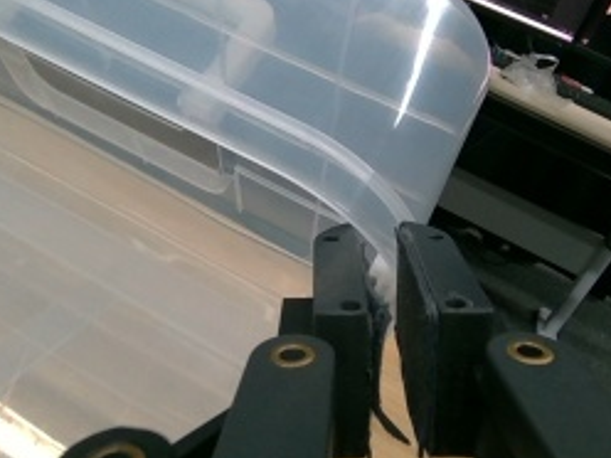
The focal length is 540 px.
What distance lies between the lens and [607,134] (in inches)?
44.49

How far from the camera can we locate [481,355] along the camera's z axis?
7.6 centimetres

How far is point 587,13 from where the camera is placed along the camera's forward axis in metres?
1.400

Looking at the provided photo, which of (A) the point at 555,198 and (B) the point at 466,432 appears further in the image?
(A) the point at 555,198

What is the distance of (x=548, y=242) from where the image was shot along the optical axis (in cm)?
167.1

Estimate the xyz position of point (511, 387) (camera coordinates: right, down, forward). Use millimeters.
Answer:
(25, 20, 64)

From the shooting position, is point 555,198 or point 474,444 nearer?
point 474,444

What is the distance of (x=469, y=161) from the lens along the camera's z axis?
1.855 meters

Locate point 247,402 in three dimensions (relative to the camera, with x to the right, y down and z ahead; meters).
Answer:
(-0.007, 0.020, 0.063)

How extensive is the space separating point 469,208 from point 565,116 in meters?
0.635

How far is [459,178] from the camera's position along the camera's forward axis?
1712mm

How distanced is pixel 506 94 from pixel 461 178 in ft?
1.996

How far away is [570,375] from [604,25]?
1631 millimetres

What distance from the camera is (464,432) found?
0.264ft

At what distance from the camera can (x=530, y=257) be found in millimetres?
2052

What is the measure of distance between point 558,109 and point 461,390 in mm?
1236

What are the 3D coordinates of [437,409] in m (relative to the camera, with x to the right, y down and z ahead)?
(0.020, 0.027, 0.080)

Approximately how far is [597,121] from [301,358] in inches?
52.79

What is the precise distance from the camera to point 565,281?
2073 millimetres

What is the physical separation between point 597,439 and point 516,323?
1.856 meters
